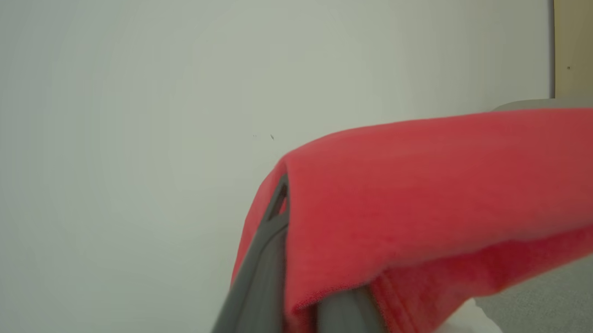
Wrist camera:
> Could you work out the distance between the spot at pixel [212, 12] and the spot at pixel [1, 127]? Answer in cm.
approx. 28.1 cm
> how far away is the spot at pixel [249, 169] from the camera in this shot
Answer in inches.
approx. 16.7 in
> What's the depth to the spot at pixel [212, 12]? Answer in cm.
approx. 36.2 cm
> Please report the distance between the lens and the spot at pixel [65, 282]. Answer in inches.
approx. 12.4 in
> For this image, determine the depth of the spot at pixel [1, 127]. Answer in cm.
approx. 27.0 cm
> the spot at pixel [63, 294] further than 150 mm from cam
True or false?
true
